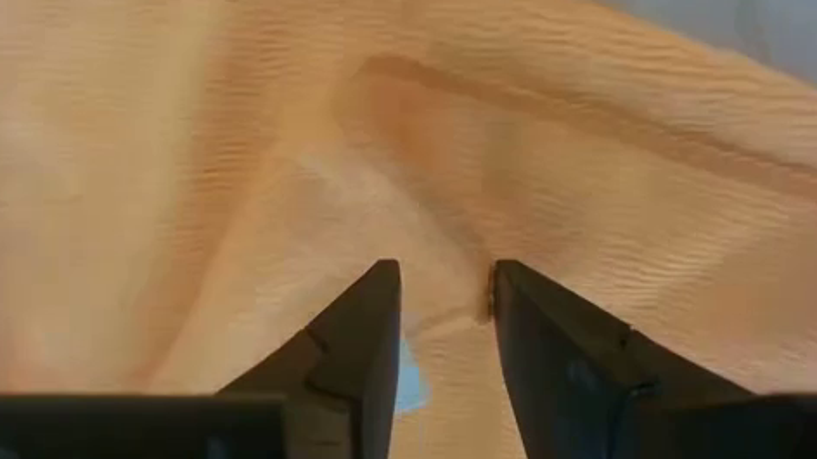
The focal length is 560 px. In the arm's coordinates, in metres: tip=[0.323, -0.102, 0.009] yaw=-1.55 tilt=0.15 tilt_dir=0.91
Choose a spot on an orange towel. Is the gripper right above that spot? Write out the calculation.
Orange towel: pixel (442, 243)
Where the gripper would land: (449, 247)
Offset right in the picture ≈ -0.001 m
Offset up in the picture ≈ 0.000 m
Picture right, in the arm's axes = (cos(yaw), sin(yaw)) = (cos(-1.55), sin(-1.55)) = (0.021, -1.000)
Picture up, in the arm's axes = (-sin(yaw), cos(yaw)) = (1.000, 0.021)
Move = offset right * picture right + offset up * picture up = -0.001 * (0.021, -1.000) + 0.000 * (1.000, 0.021) = (0.000, 0.001) m
Goal = tip + move = (0.323, -0.102) + (0.000, 0.001) = (0.323, -0.101) m
Distance to move = sqrt(0.000^2 + 0.001^2) = 0.001 m
Lined up (within 0.02 m)? 0.001 < 0.02, so yes
